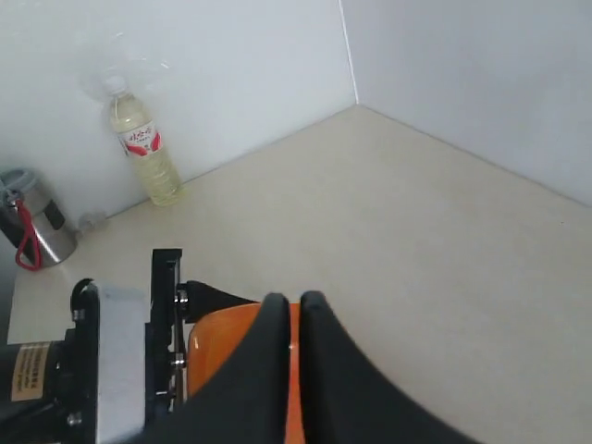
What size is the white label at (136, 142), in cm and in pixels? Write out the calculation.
Actual size ≈ 5.8 cm
Edges: (124, 147), (158, 134)
Size in pixels = √((158 − 124)² + (147 − 134)²) = 36 px
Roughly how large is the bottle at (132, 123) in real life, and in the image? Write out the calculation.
Actual size ≈ 23.5 cm
Edges: (109, 77), (172, 203)
Size in pixels = √((172 − 109)² + (203 − 77)²) = 141 px
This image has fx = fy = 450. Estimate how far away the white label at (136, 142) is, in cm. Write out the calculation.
Distance = focal length × actual size ÷ size in pixels = 450 × 5.8 ÷ 36 = 72.5 cm
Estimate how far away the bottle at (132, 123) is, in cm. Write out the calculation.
Distance = focal length × actual size ÷ size in pixels = 450 × 23.5 ÷ 141 = 75.0 cm
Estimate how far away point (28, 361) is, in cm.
24.6
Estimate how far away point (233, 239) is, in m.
0.708
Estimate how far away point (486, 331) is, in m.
0.462
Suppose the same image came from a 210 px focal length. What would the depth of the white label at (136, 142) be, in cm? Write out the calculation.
Distance = focal length × actual size ÷ size in pixels = 210 × 5.8 ÷ 36 = 33.8 cm
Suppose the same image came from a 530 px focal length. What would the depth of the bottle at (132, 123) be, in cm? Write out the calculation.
Distance = focal length × actual size ÷ size in pixels = 530 × 23.5 ÷ 141 = 88.3 cm
